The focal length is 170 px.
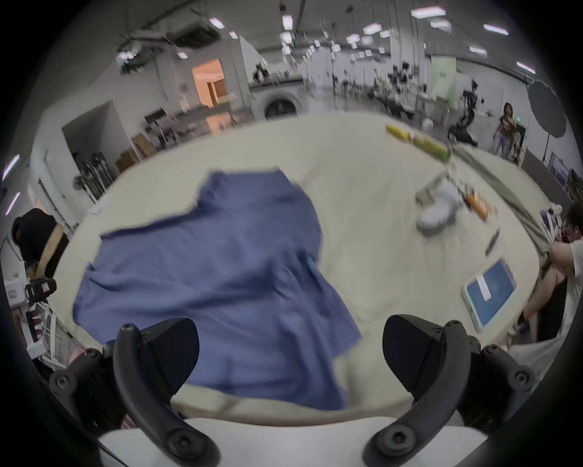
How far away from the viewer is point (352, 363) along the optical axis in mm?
151

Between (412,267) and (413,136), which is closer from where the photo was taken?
(412,267)

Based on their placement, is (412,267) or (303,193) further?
(303,193)

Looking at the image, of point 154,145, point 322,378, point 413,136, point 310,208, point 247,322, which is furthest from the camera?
point 154,145

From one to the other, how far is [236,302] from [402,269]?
0.24 meters

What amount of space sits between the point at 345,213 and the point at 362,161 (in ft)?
0.72

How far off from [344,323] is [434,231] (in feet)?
0.77

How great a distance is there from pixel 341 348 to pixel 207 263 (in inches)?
9.11

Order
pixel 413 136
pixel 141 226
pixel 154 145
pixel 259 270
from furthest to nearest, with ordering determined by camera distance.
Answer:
1. pixel 154 145
2. pixel 413 136
3. pixel 141 226
4. pixel 259 270

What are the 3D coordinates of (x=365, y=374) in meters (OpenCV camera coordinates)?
(0.082, 0.156, 0.139)

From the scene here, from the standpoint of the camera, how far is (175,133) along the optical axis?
1.55 meters

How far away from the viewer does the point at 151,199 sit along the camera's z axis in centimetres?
45.7

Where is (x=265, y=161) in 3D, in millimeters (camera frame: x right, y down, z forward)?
(-75, -209, 468)

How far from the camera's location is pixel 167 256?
285 millimetres

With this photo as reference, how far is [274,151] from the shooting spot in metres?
0.51

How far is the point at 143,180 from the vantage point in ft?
2.03

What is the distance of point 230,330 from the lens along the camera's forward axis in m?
0.19

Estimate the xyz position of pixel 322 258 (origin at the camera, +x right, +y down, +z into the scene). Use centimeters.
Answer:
(4.4, 3.6, 24.7)

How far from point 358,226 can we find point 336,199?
0.08 meters

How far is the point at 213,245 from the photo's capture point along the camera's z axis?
11.14 inches

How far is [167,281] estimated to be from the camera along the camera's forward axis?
0.806 ft

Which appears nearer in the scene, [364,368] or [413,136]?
[364,368]

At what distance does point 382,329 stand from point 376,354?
31 mm
